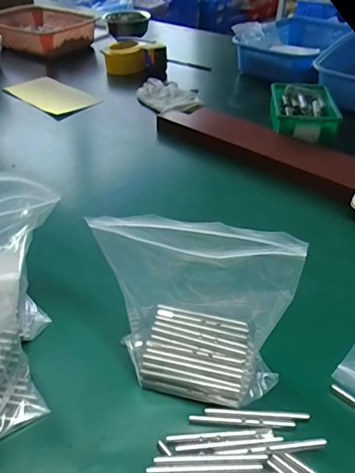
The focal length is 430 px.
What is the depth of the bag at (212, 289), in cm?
32.3
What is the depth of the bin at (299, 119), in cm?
71.1
